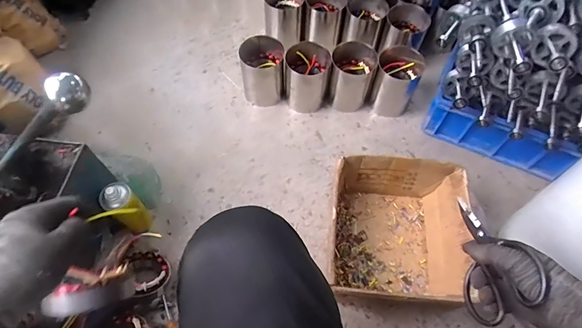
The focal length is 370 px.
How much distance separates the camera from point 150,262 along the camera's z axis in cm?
83.1

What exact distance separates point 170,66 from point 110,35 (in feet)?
0.855

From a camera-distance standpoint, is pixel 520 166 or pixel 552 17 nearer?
pixel 552 17

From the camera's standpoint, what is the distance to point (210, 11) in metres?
1.351

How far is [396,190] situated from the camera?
3.002 ft

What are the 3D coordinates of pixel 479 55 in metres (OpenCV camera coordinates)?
(0.394, -0.227, 0.777)

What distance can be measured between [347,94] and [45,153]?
0.726 meters

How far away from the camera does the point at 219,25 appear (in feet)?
4.191

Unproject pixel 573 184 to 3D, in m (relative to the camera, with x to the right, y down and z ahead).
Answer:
(0.450, 0.033, 0.594)

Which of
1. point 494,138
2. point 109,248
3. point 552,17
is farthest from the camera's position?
point 494,138

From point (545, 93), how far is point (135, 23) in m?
1.210

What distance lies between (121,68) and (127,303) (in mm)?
722

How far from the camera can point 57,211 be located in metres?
0.384

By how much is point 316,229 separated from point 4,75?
0.845m

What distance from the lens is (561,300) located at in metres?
0.412

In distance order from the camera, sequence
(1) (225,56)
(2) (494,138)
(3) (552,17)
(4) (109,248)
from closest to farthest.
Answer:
(3) (552,17) → (4) (109,248) → (2) (494,138) → (1) (225,56)

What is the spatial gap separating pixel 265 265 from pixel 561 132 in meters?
0.820

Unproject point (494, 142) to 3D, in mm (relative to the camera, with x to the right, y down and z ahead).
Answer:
(513, -54, 936)

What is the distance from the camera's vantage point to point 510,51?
2.452 ft

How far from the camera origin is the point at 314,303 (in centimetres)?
38.9

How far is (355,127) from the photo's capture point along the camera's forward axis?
106.5cm

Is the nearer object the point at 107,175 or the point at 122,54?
the point at 107,175

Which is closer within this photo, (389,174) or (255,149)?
(389,174)
